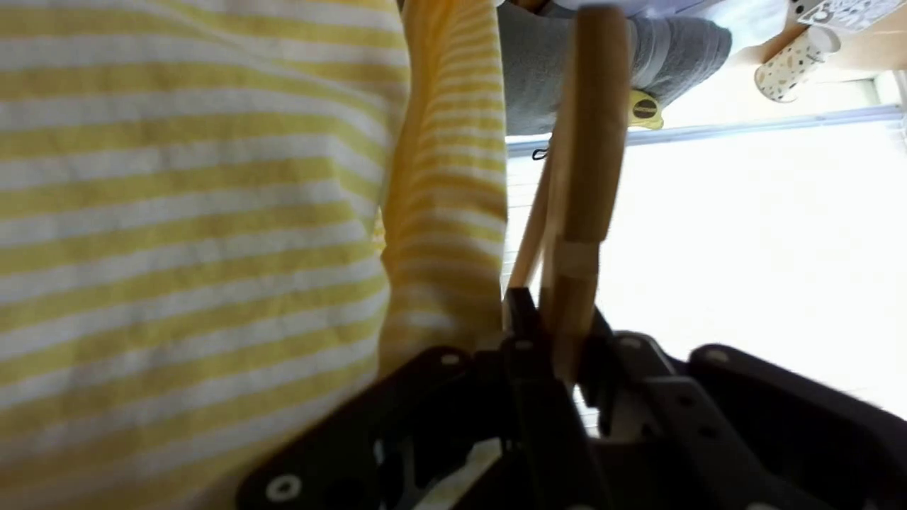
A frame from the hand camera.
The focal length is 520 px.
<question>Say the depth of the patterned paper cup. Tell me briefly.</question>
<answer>Along the camera's viewing axis, the patterned paper cup is 88.1cm out.</answer>
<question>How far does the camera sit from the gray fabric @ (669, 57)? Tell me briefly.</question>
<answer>The estimated depth of the gray fabric @ (669, 57) from the camera is 71.8cm.</answer>
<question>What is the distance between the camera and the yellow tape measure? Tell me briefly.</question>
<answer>The yellow tape measure appears at a camera distance of 77.2cm.</answer>
